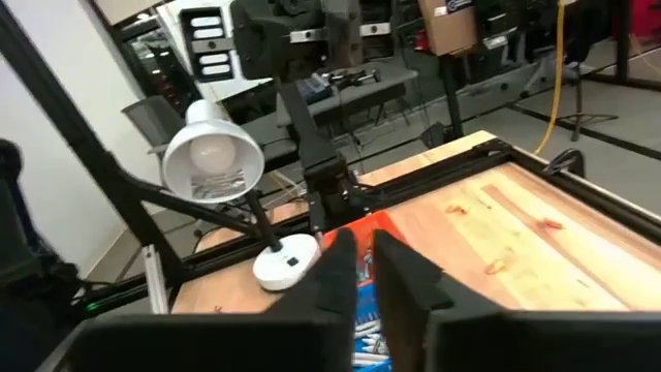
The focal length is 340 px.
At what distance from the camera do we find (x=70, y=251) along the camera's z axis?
2.40 metres

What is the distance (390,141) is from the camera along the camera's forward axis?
10.389ft

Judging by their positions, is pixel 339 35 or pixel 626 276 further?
pixel 626 276

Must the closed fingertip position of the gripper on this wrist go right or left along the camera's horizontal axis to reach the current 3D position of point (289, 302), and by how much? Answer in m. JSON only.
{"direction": "left", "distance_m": 0.019}

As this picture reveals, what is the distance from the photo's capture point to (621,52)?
2584mm

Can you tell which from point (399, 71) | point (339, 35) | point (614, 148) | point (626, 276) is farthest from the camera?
point (614, 148)

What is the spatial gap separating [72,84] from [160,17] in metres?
0.89

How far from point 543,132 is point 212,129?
2551 millimetres

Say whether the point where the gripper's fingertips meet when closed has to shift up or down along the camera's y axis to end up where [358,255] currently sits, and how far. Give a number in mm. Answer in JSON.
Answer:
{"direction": "down", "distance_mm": 99}

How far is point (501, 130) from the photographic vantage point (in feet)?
8.56

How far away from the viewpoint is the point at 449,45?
2147 mm

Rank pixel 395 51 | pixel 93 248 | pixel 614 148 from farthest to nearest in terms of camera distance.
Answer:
pixel 93 248 > pixel 614 148 > pixel 395 51

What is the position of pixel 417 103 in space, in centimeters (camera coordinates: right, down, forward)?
(86.5, -87.8, 358.3)

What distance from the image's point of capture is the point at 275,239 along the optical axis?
0.63 m

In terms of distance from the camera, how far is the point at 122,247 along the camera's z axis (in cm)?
301.2

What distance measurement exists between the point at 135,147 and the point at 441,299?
3446mm

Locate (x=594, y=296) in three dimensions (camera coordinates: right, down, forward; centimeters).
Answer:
(29.5, 12.6, 38.0)

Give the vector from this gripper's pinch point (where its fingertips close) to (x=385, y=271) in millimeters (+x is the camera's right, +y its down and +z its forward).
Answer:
(3, 5, -18)

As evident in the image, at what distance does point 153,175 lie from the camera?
3.06m

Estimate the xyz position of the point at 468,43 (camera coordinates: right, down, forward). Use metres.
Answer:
(0.834, -0.901, 2.114)

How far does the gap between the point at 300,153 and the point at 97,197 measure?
2.90m

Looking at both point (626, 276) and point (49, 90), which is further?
point (49, 90)

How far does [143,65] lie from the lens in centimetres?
318.1

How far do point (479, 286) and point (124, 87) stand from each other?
139.13 inches

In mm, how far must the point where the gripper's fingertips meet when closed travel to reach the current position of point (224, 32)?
247

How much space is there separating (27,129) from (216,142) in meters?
2.74
